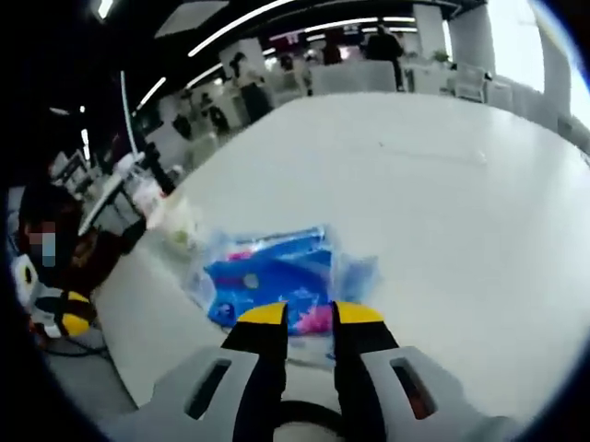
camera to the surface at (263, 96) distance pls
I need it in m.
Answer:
The surface at (263, 96) sits about 2.758 m away.
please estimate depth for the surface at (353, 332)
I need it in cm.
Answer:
The camera is 7.3 cm from the surface at (353, 332).
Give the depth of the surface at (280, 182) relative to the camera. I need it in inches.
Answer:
I'd estimate 13.3 in.
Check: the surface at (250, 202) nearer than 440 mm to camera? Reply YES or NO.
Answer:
YES.
